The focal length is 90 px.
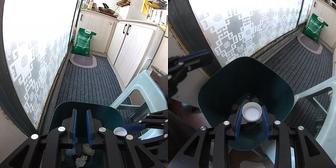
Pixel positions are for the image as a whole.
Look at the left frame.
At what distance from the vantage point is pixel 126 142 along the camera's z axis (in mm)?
58

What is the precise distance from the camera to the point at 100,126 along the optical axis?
0.084m

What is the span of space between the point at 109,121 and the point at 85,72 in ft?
2.273

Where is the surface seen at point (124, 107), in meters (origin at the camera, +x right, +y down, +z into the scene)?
(0.239, 0.137, 0.485)

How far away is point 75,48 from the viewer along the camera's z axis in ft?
4.056

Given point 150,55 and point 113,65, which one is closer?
point 150,55

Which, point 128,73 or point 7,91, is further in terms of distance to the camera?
point 128,73

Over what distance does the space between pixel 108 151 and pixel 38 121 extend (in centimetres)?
34.2

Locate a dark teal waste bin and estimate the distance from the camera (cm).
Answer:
[96, 109], 29.2 cm

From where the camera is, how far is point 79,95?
678 millimetres

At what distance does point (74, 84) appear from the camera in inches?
30.07

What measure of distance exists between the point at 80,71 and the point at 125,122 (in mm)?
640

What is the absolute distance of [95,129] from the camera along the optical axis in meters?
0.080

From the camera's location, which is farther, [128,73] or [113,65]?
[113,65]

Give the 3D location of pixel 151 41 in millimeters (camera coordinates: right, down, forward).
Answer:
(502, -324, 476)

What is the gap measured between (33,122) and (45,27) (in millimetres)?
310

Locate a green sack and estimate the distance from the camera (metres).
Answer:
(83,42), 1.194 metres

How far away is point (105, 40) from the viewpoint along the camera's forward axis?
1279mm

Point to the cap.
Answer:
(118, 131)

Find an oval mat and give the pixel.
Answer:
(84, 60)

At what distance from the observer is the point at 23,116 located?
0.167 meters
